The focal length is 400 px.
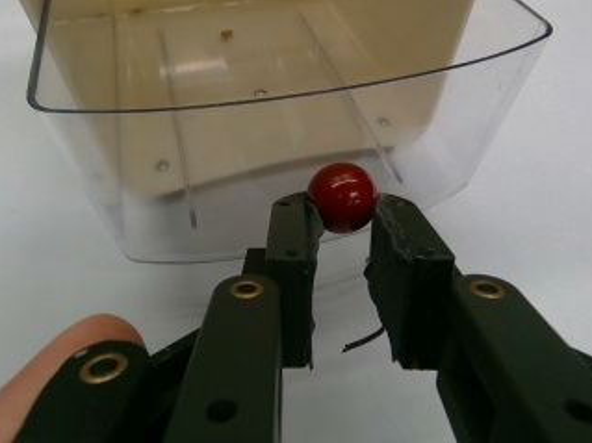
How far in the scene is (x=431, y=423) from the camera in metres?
0.123

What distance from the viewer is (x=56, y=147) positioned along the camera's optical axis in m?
0.189

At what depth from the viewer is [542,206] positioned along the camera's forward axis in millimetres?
173

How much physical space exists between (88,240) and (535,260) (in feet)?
0.580

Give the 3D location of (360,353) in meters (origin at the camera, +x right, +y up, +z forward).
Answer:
(0.022, -0.044, 0.135)

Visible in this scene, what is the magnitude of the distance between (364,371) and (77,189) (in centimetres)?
14.0

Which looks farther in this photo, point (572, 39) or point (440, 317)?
point (572, 39)

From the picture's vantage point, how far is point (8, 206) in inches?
6.65

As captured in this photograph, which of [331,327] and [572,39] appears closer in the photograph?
[331,327]

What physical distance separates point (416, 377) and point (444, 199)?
0.076m

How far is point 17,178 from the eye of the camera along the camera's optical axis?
178 millimetres

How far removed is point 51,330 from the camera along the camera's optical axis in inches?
5.46

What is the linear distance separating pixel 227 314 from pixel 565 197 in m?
0.173

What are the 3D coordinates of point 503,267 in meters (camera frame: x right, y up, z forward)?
(0.081, -0.018, 0.155)

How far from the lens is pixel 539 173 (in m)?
0.184

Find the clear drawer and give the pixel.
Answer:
[279, 138]

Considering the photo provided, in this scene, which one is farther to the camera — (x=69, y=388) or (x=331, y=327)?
(x=331, y=327)

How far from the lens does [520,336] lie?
5.9 cm
